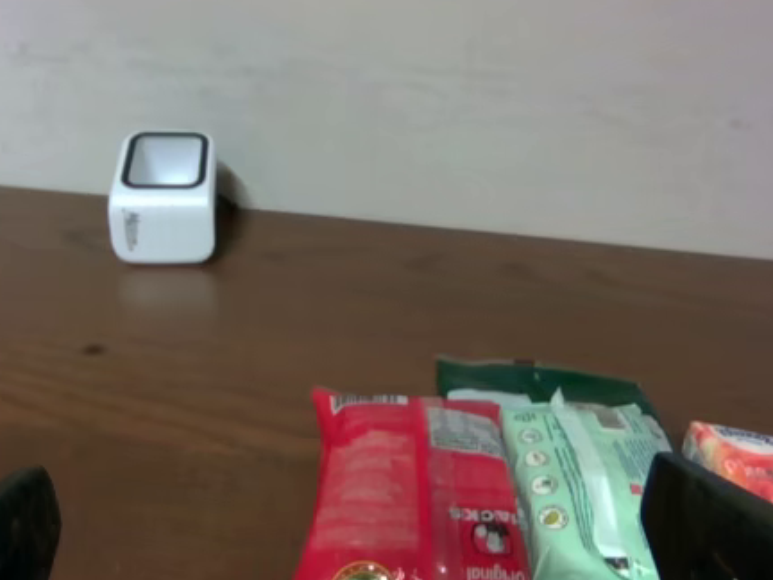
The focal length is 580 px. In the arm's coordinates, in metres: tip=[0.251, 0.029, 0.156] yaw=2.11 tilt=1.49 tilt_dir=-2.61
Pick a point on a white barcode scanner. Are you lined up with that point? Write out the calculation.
White barcode scanner: at (160, 204)
Spot straight below the gripper: below the image
Gap right in the image: about -0.147 m
Gap up in the image: about 0.391 m
Image right, in the arm's axes = (cos(yaw), sin(yaw)) = (cos(2.11), sin(2.11)) = (-0.513, 0.858)
Image up, in the arm's axes = (-sin(yaw), cos(yaw)) = (-0.858, -0.513)
Move = gap right * image right + gap up * image up = -0.147 * (-0.513, 0.858) + 0.391 * (-0.858, -0.513) = (-0.260, -0.327) m
Goal = tip + move = (0.251, 0.029) + (-0.260, -0.327) = (-0.009, -0.298) m
Distance to move = sqrt((-0.260)^2 + (-0.327)^2) = 0.418 m
Lined up (within 0.02 m)? 0.418 >= 0.02, so no
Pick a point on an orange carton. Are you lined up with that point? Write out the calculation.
Orange carton: at (757, 460)
Spot straight below the gripper: below the image
Gap right in the image: about 0.215 m
Gap up in the image: about 0.150 m
Image right, in the arm's axes = (cos(yaw), sin(yaw)) = (cos(2.11), sin(2.11)) = (-0.513, 0.858)
Image up, in the arm's axes = (-sin(yaw), cos(yaw)) = (-0.858, -0.513)
Move = gap right * image right + gap up * image up = 0.215 * (-0.513, 0.858) + 0.150 * (-0.858, -0.513) = (-0.239, 0.108) m
Goal = tip + move = (0.251, 0.029) + (-0.239, 0.108) = (0.012, 0.137) m
Distance to move = sqrt((-0.239)^2 + 0.108^2) = 0.262 m
Lined up (within 0.02 m)? 0.262 >= 0.02, so no
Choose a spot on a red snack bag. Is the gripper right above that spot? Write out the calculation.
Red snack bag: at (414, 561)
Spot straight below the gripper: below the image
Gap right in the image: about 0.034 m
Gap up in the image: about 0.088 m
Image right, in the arm's axes = (cos(yaw), sin(yaw)) = (cos(2.11), sin(2.11)) = (-0.513, 0.858)
Image up, in the arm's axes = (-sin(yaw), cos(yaw)) = (-0.858, -0.513)
Move = gap right * image right + gap up * image up = 0.034 * (-0.513, 0.858) + 0.088 * (-0.858, -0.513) = (-0.093, -0.016) m
Goal = tip + move = (0.251, 0.029) + (-0.093, -0.016) = (0.158, 0.013) m
Distance to move = sqrt((-0.093)^2 + (-0.016)^2) = 0.094 m
Lined up (within 0.02 m)? 0.094 >= 0.02, so no
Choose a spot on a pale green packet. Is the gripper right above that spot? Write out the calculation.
Pale green packet: at (586, 446)
Spot straight below the gripper: below the image
Gap right in the image: about 0.129 m
Gap up in the image: about 0.155 m
Image right, in the arm's axes = (cos(yaw), sin(yaw)) = (cos(2.11), sin(2.11)) = (-0.513, 0.858)
Image up, in the arm's axes = (-sin(yaw), cos(yaw)) = (-0.858, -0.513)
Move = gap right * image right + gap up * image up = 0.129 * (-0.513, 0.858) + 0.155 * (-0.858, -0.513) = (-0.199, 0.031) m
Goal = tip + move = (0.251, 0.029) + (-0.199, 0.031) = (0.052, 0.060) m
Distance to move = sqrt((-0.199)^2 + 0.031^2) = 0.201 m
Lined up (within 0.02 m)? 0.201 >= 0.02, so no
